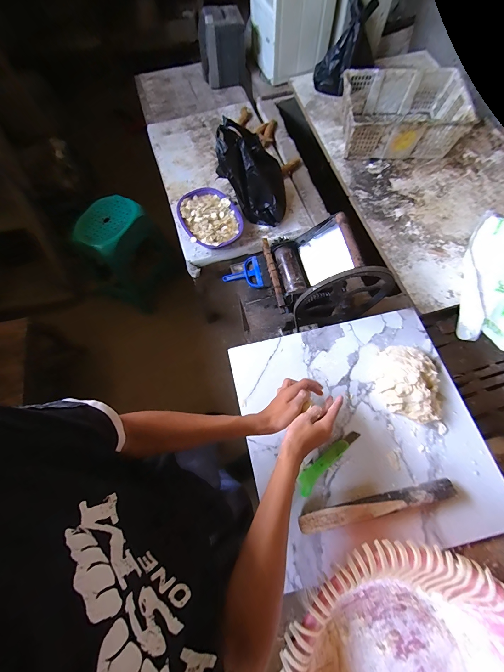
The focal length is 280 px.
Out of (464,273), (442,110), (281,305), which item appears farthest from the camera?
(442,110)

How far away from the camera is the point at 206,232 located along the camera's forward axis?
1.070 meters

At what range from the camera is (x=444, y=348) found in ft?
3.585

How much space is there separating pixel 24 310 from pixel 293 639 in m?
1.934

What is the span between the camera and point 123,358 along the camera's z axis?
1862mm

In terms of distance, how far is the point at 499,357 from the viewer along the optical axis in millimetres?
1070

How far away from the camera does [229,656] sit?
287mm

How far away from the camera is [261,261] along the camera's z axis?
41.46 inches

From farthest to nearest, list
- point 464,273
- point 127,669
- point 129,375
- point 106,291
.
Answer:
point 129,375
point 106,291
point 464,273
point 127,669

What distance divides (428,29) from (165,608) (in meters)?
2.495

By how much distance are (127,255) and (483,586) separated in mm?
1795

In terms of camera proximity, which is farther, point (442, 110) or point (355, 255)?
point (442, 110)

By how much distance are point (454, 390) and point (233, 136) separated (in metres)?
1.027

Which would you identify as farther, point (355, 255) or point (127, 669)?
point (355, 255)

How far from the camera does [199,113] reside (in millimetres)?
1491

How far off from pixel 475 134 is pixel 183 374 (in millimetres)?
2009

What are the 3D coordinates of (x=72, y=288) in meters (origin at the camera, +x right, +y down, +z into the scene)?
(-1.078, -0.285, 1.646)

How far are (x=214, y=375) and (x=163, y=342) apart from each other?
417mm

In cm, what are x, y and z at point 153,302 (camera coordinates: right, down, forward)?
(-63.4, -21.6, 176.7)

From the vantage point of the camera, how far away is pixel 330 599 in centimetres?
42.5

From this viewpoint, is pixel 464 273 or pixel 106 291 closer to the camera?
pixel 464 273

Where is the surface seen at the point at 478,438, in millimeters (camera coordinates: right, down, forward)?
(492, 223, 602)

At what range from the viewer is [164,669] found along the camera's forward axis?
0.729ft
